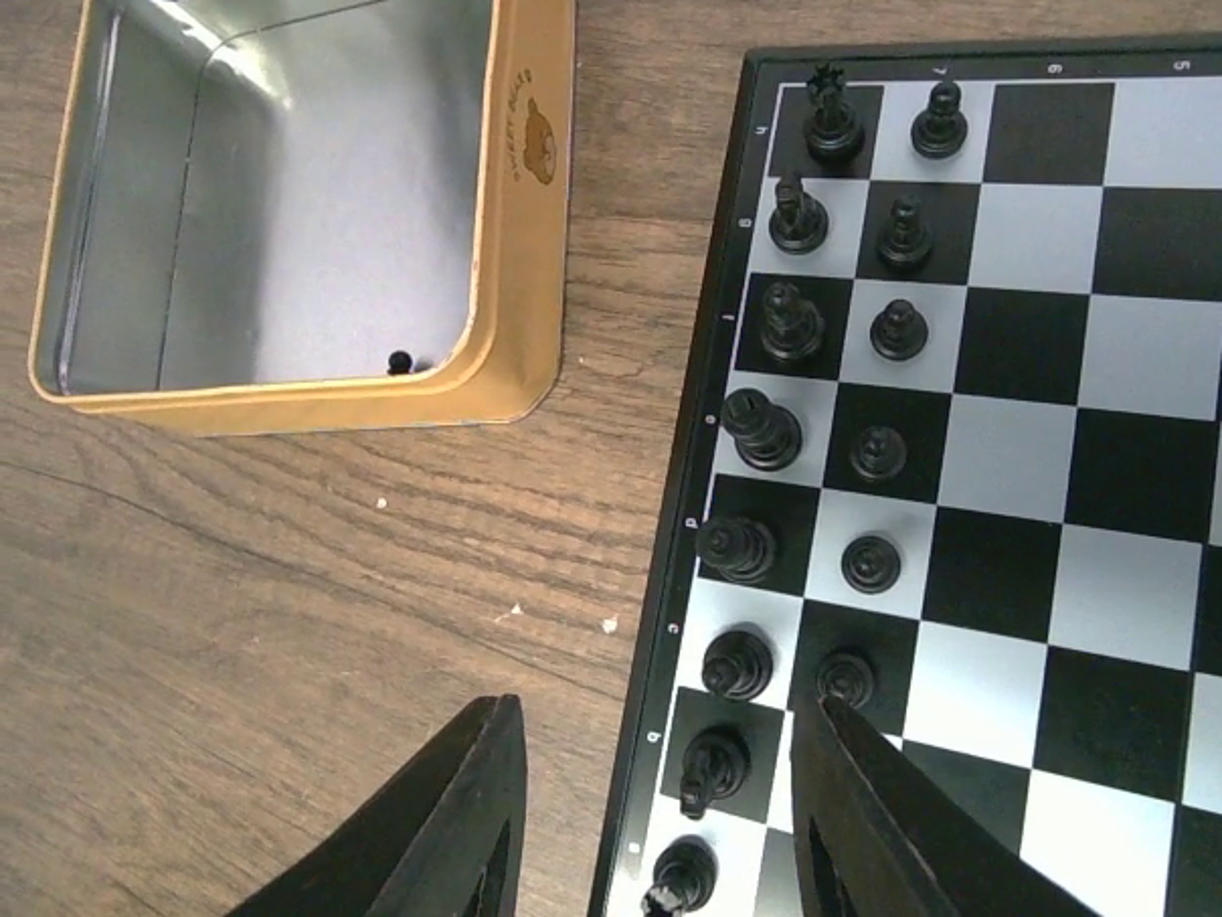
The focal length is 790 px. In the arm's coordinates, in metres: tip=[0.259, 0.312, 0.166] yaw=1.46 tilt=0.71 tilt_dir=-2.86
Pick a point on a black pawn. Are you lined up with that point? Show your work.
Black pawn: at (937, 126)
Where the gripper would land if lowered vertically: (806, 681)
Gap right in the picture ≈ 0.045 m
Gap up in the picture ≈ 0.156 m
Picture right, in the arm's axes = (cos(yaw), sin(yaw)) = (cos(1.46), sin(1.46)) = (0.111, 0.994)
Picture up, in the arm's axes = (-sin(yaw), cos(yaw)) = (-0.994, 0.111)
Move = gap right × picture right + gap up × picture up = 0.045 × (0.111, 0.994) + 0.156 × (-0.994, 0.111) = (-0.150, 0.062) m
Target = tip + move = (0.259, 0.312) + (-0.150, 0.062) = (0.109, 0.374) m
Length of the move = √((-0.150)² + 0.062²) = 0.162 m
Lined up (within 0.02 m)? 0.162 ≥ 0.02, so no
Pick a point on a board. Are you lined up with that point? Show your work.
Board: at (1077, 642)
Where the gripper would land if lowered vertically: (806, 681)
Gap right in the picture ≈ 0.069 m
Gap up in the picture ≈ 0.012 m
Picture right, in the arm's axes = (cos(yaw), sin(yaw)) = (cos(1.46), sin(1.46)) = (0.111, 0.994)
Picture up, in the arm's axes = (-sin(yaw), cos(yaw)) = (-0.994, 0.111)
Move = gap right × picture right + gap up × picture up = 0.069 × (0.111, 0.994) + 0.012 × (-0.994, 0.111) = (-0.004, 0.070) m
Target = tip + move = (0.259, 0.312) + (-0.004, 0.070) = (0.255, 0.382) m
Length of the move = √((-0.004)² + 0.070²) = 0.070 m
Lined up (within 0.02 m)? 0.070 ≥ 0.02, so no
